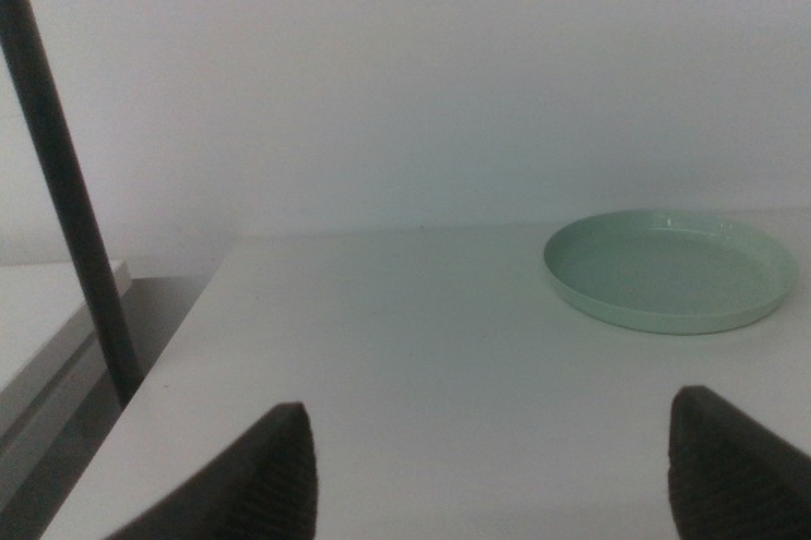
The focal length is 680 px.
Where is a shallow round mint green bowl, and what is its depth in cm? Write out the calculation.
Pixel: (670, 269)
Edge pixels: (543, 266), (797, 279)
Apparent size = sqrt((797 - 543)^2 + (279 - 266)^2) = 254 px
Real size ≈ 18.7 cm
Depth = focal length * real size / apparent size = 680 * 18.7 / 254 = 50.1 cm
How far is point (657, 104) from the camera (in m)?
0.614
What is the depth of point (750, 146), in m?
0.635
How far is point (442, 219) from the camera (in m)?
0.658
